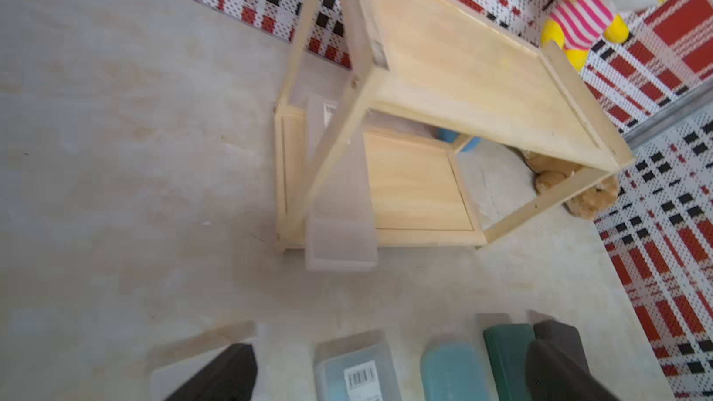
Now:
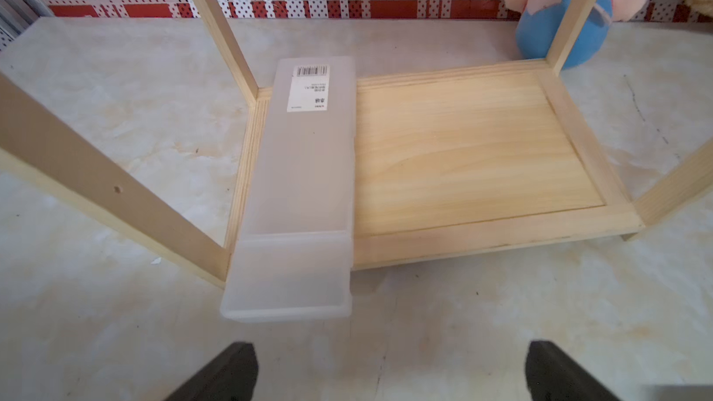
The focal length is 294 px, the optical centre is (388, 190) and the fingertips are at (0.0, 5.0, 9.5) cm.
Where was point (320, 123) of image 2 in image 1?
[352, 155]
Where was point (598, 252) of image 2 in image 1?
[467, 254]
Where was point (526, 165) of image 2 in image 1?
[442, 203]
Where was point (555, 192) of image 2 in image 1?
[454, 220]
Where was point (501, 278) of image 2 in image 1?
[428, 261]
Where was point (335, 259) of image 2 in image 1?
[368, 239]
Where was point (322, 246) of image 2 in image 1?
[359, 230]
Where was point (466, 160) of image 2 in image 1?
[415, 193]
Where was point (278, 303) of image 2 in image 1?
[342, 258]
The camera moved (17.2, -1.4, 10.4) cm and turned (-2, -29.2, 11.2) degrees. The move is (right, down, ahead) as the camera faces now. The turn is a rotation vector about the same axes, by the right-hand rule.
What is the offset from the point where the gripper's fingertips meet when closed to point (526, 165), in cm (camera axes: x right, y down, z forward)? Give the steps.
Same point in image 1: (442, 203)
Lens distortion: small
Corrected for the turn = (442, 203) rotated by (2, 29.2, -11.2) degrees = (631, 163)
Parallax in x = 631 - 526 = 105 px
Pixels from centre = 631 - 388 = 243 px
Depth = (focal length * move right - pixels from centre * move ahead) / parallax = (294 * 17.2 - 243 * 10.4) / 105 = (5056.8 - 2527.2) / 105 = 2529.6 / 105 = 24.1 cm
Right of the camera = (x - centre x) * depth / focal length = (526 - 388) * 24.1 / 294 = 11.3 cm
Down from the camera = (y - centre y) * depth / focal length = (165 - 190) * 24.1 / 294 = -2.0 cm
From the fingertips = (right, down, depth) - fingertips = (11.3, -2.0, 24.1) - (0.0, 5.0, 9.5) = (11.3, -7.0, 14.6) cm
Would the fingertips close on that exact spot? no
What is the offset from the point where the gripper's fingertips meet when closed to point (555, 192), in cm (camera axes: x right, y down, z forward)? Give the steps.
Same point in image 1: (454, 220)
Lens distortion: small
Corrected for the turn = (454, 220) rotated by (2, 29.2, -11.2) degrees = (656, 182)
Parallax in x = 656 - 555 = 101 px
Pixels from centre = 656 - 388 = 268 px
Depth = (focal length * move right - pixels from centre * move ahead) / parallax = (294 * 17.2 - 268 * 10.4) / 101 = (5056.8 - 2787.2) / 101 = 2269.6 / 101 = 22.5 cm
Right of the camera = (x - centre x) * depth / focal length = (555 - 388) * 22.5 / 294 = 12.8 cm
Down from the camera = (y - centre y) * depth / focal length = (192 - 190) * 22.5 / 294 = 0.2 cm
From the fingertips = (right, down, depth) - fingertips = (12.8, 0.2, 22.5) - (0.0, 5.0, 9.5) = (12.8, -4.8, 13.0) cm
Would the fingertips close on that exact spot? no
